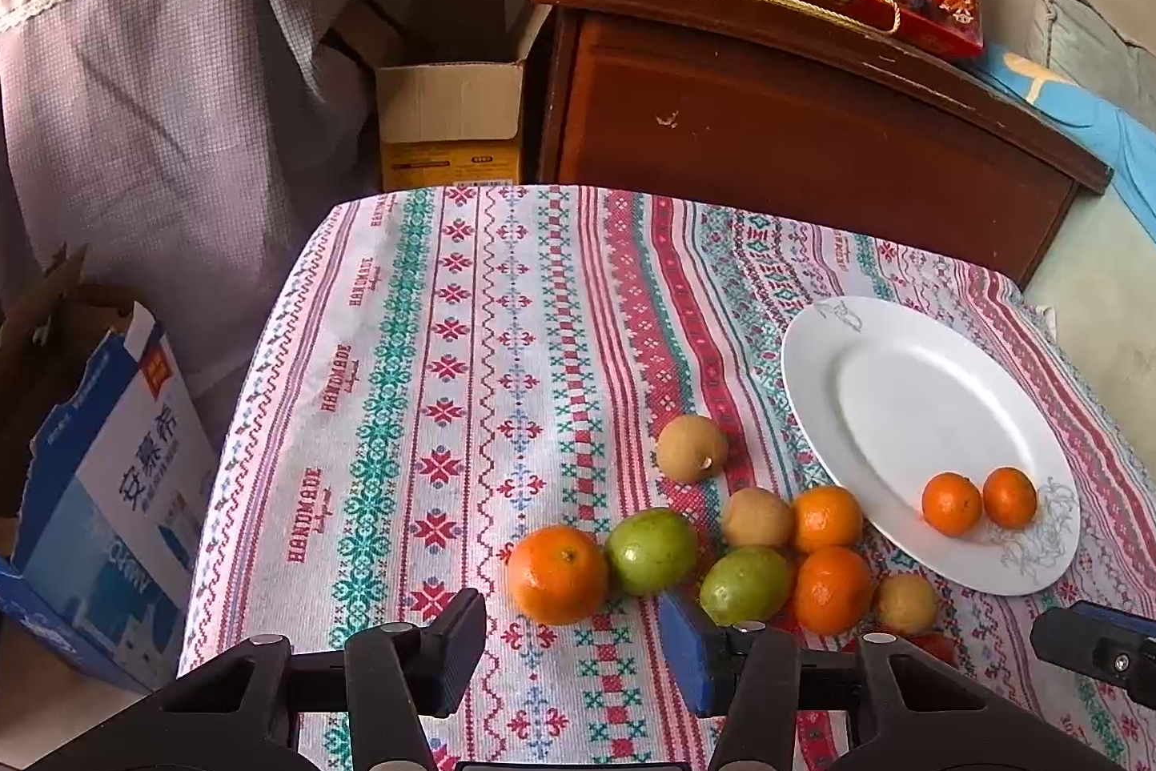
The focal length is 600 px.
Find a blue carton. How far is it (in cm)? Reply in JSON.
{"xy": [94, 575], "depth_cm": 32.5}
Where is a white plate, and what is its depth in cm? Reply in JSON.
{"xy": [895, 401], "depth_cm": 29.7}
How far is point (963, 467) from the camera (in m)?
0.274
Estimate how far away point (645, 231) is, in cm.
36.0
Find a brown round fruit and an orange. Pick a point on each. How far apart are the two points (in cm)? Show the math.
Brown round fruit: at (757, 517), depth ≈ 21.6 cm
Orange: at (557, 571), depth ≈ 18.5 cm
Gap in the image plane ≈ 7.5 cm
Depth gap = 21.6 - 18.5 = 3.1 cm
Straight-line distance = sqrt(gap in the image plane^2 + depth gap^2) = sqrt(7.5^2 + 3.1^2) = 8.1 cm
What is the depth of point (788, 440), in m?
0.269
